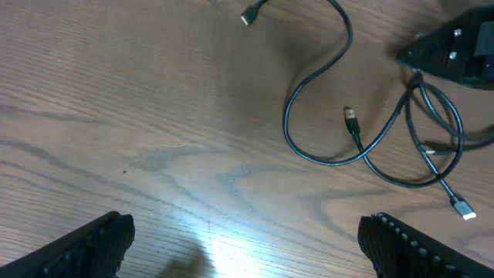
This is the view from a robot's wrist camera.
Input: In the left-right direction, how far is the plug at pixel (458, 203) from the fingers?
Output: Just about 10.5 inches right.
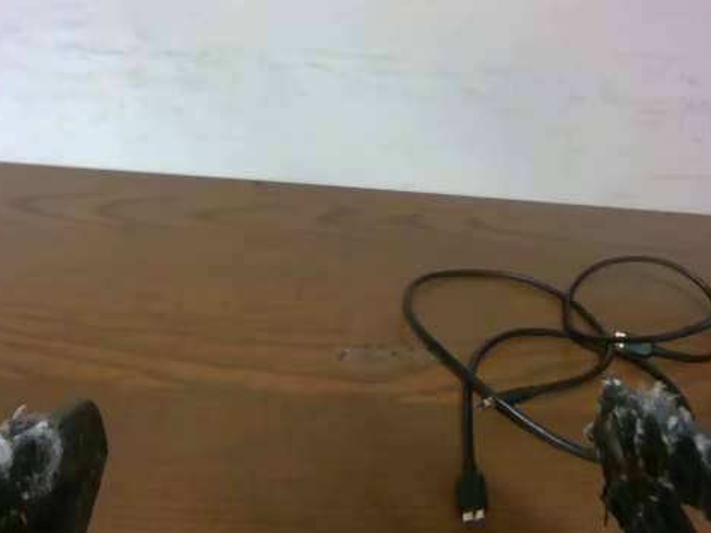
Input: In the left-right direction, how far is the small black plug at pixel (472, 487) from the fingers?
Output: Just about 3.0 inches right.
